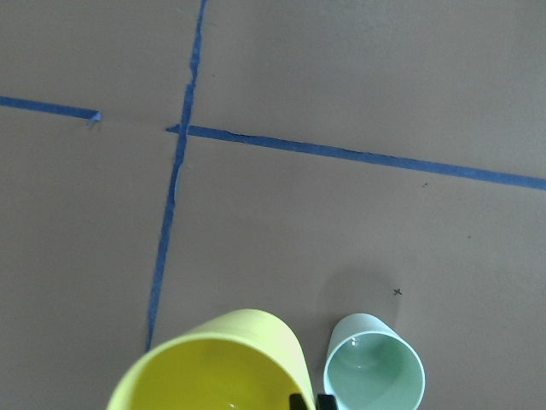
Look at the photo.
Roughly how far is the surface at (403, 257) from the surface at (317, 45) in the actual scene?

8.7 inches.

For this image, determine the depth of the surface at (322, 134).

15.1 inches.

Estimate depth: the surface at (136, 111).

15.8 inches.

